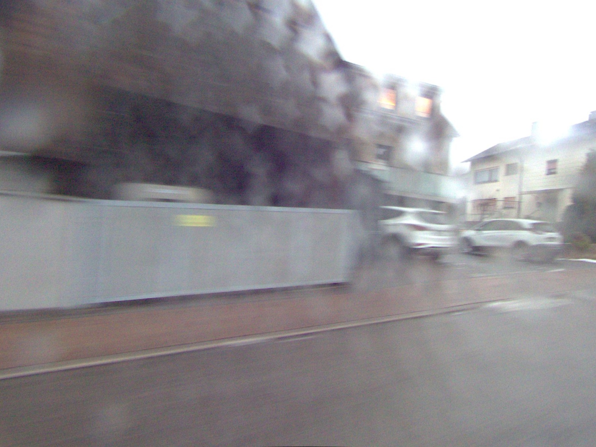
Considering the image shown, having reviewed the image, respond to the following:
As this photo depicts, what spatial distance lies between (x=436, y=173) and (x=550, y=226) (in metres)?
7.03

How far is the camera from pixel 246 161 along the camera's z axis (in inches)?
572

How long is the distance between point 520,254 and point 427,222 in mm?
5441

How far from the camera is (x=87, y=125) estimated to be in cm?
599

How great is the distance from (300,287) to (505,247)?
10406mm

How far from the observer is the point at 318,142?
9621 mm

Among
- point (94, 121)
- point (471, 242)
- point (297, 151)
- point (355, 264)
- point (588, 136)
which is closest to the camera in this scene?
point (94, 121)

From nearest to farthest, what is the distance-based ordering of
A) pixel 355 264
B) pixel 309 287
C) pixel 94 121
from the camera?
1. pixel 94 121
2. pixel 309 287
3. pixel 355 264

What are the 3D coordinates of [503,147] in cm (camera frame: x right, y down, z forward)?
(1741, -622, 3068)

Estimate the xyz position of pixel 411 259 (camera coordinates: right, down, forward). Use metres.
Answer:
(3.66, 1.11, 11.73)

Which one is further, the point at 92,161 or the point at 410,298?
the point at 410,298

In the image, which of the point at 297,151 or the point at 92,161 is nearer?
the point at 92,161

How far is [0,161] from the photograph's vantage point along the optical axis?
5.50 metres

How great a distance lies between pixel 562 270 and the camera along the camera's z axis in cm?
1111

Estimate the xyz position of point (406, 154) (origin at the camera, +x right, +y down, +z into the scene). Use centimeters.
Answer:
(569, -347, 1908)

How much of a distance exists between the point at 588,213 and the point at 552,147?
12014mm

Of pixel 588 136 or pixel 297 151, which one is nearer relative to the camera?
pixel 297 151

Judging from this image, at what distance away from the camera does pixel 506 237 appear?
14208 millimetres

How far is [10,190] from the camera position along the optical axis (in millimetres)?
5499

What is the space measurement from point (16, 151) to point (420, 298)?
7210 mm

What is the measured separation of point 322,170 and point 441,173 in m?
12.7

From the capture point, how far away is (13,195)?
5.41 metres

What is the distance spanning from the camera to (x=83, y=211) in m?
5.86
